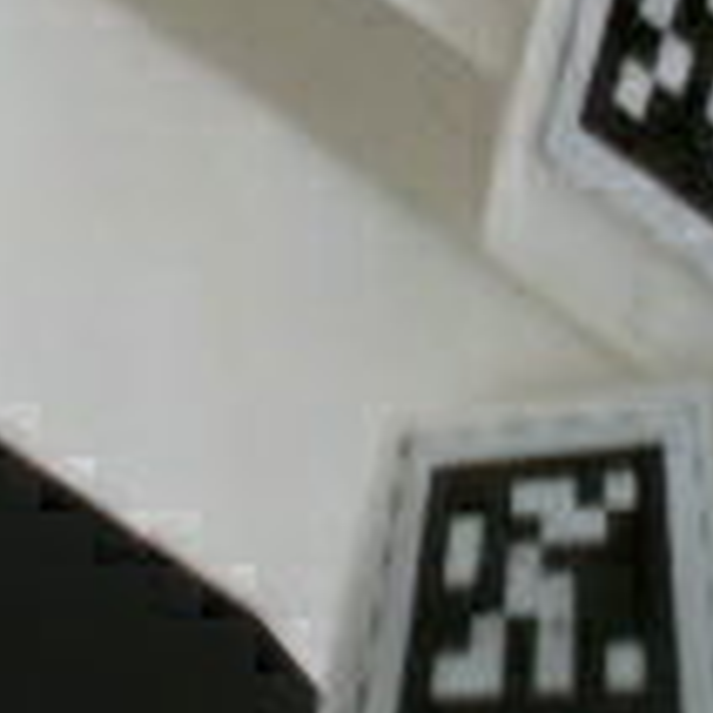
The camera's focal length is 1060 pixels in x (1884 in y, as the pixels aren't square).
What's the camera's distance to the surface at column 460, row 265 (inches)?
3.8 inches
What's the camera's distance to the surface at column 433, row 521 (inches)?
3.5 inches
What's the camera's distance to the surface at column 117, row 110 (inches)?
3.9 inches
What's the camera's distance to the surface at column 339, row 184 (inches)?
3.8 inches
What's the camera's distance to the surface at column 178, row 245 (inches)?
4.0 inches
